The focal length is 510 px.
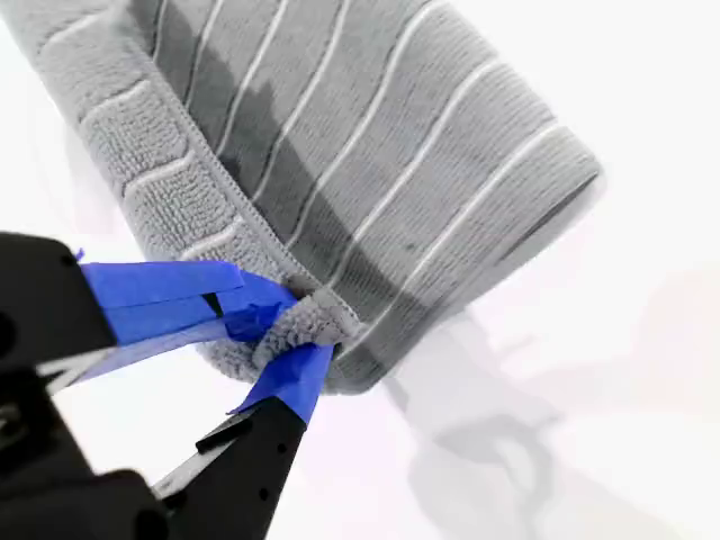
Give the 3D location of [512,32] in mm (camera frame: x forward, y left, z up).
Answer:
(159, -46, 74)

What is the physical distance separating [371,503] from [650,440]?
122 millimetres

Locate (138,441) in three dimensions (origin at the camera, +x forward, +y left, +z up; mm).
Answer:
(310, 137, -104)

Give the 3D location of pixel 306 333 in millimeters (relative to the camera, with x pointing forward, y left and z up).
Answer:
(121, 14, -15)

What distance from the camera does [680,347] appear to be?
0.511ft

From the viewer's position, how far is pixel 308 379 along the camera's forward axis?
11.3 centimetres

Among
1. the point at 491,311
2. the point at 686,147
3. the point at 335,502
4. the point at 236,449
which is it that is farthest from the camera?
the point at 335,502

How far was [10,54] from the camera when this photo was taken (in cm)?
28.1

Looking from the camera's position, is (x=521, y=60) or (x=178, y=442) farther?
(x=178, y=442)

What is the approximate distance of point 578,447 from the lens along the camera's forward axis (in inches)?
7.03

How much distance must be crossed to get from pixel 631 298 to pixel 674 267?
1.5 centimetres

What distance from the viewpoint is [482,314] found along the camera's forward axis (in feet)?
0.608

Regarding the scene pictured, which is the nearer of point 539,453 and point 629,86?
point 629,86

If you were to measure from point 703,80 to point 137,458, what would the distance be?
334 millimetres

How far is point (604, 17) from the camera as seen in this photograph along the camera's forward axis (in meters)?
0.146

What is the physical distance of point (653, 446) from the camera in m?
0.166

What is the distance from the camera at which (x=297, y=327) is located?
0.121 meters

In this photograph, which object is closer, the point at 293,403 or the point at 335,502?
the point at 293,403

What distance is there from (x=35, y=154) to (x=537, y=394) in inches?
11.64

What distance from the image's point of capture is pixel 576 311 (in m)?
0.169

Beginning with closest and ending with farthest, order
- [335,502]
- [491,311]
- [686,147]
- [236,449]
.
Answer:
[236,449] < [686,147] < [491,311] < [335,502]

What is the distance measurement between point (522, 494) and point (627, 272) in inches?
3.68

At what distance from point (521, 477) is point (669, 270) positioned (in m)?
0.093
